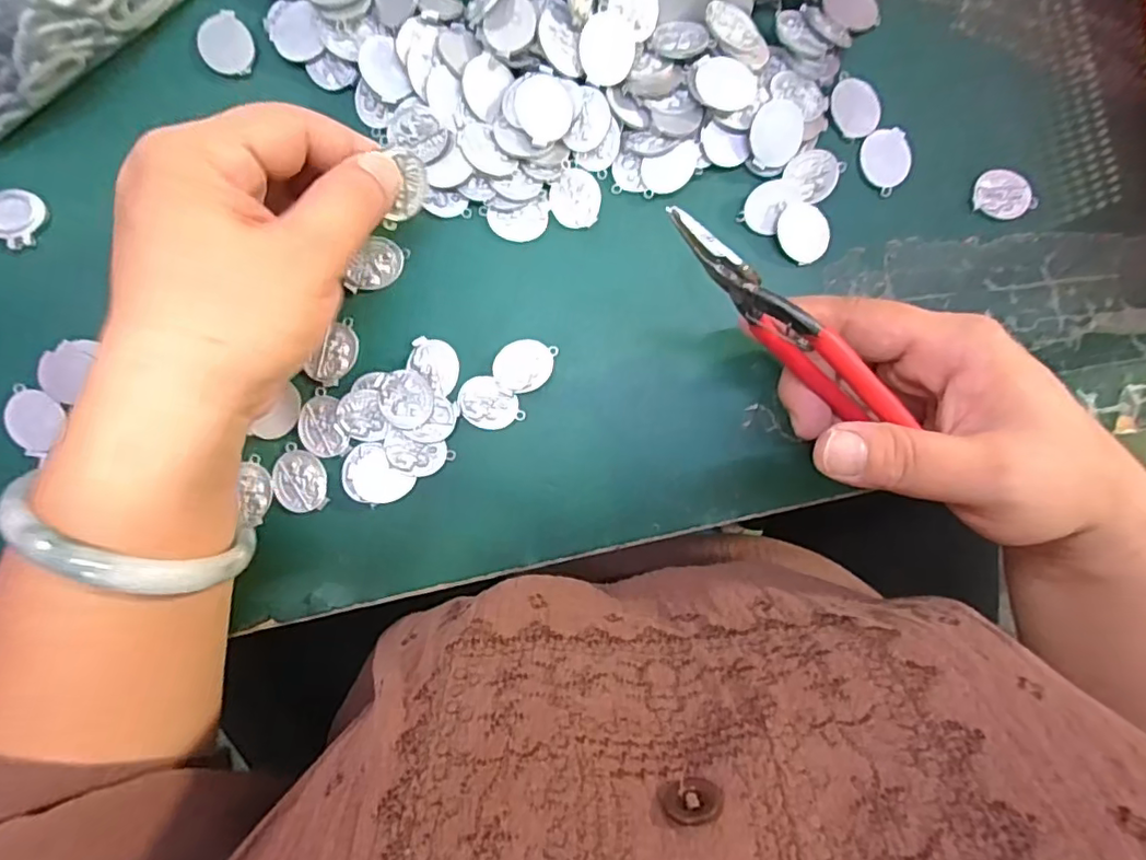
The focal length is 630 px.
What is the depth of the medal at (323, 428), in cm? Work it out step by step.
Edge pixels: (321, 389), (321, 458)
Actual size ≈ 2.8 cm
Size in pixels = 458 - 389 = 69 px
Distance from the camera = focal length * actual size / size in pixels = 630 * 2.8 / 69 = 25.6 cm
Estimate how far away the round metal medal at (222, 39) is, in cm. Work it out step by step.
Edge pixels: (225, 9), (226, 77)
Actual size ≈ 2.8 cm
Size in pixels = sqrt((226 - 225)^2 + (77 - 9)^2) = 68 px
Distance from the camera = focal length * actual size / size in pixels = 630 * 2.8 / 68 = 25.9 cm
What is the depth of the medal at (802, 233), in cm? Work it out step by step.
Edge pixels: (802, 202), (802, 265)
Actual size ≈ 2.7 cm
Size in pixels = 265 - 202 = 63 px
Distance from the camera = focal length * actual size / size in pixels = 630 * 2.7 / 63 = 27.0 cm
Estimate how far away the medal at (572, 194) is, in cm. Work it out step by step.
Edge pixels: (573, 167), (573, 229)
Actual size ≈ 2.6 cm
Size in pixels = 229 - 167 = 62 px
Distance from the camera = focal length * actual size / size in pixels = 630 * 2.6 / 62 = 26.4 cm
